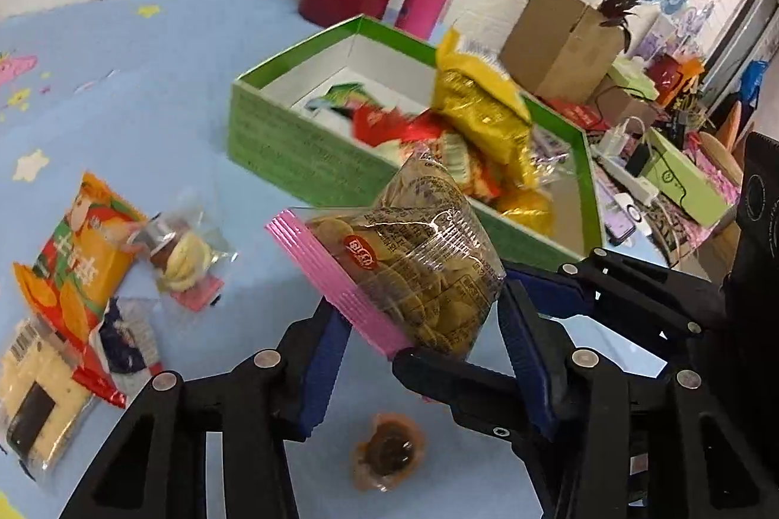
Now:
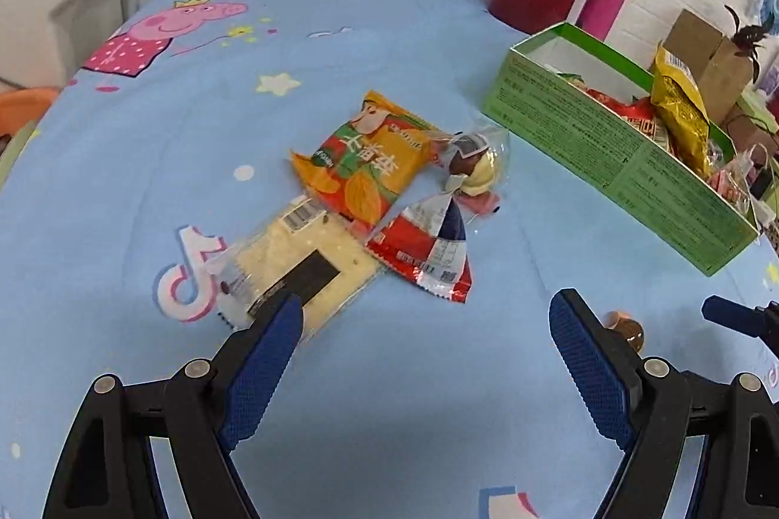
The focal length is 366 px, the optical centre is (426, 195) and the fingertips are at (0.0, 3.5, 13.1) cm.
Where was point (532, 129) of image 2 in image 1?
[280, 174]
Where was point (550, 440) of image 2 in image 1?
out of view
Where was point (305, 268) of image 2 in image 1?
[30, 400]
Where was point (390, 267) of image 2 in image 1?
[97, 393]
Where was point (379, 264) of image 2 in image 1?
[87, 391]
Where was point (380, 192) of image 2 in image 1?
[84, 305]
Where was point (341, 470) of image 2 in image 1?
out of view
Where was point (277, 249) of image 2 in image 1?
[9, 382]
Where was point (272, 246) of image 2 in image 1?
[6, 379]
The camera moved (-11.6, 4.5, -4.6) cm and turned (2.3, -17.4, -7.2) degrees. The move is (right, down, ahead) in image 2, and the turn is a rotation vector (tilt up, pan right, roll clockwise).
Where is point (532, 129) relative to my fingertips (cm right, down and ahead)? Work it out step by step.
Same point in image 1: (280, 174)
Lens distortion: too large to triangulate
Estimated depth ≈ 30.4 cm
Right of the camera ≈ 9.2 cm
Down from the camera ≈ -5.7 cm
From the fingertips = (right, down, depth) − fingertips = (9.2, -5.7, 30.4) − (0.0, 3.5, 13.1) = (9.2, -9.2, 17.3) cm
Between the fingers? no
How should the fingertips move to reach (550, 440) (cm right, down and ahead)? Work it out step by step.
Same point in image 1: out of view, so can't triangulate
Estimated depth ≈ 14.9 cm
Right of the camera ≈ 6.4 cm
Down from the camera ≈ 12.6 cm
From the fingertips = (right, down, depth) − fingertips = (6.4, 12.6, 14.9) − (0.0, 3.5, 13.1) = (6.4, 9.1, 1.8) cm
Between the fingers? no
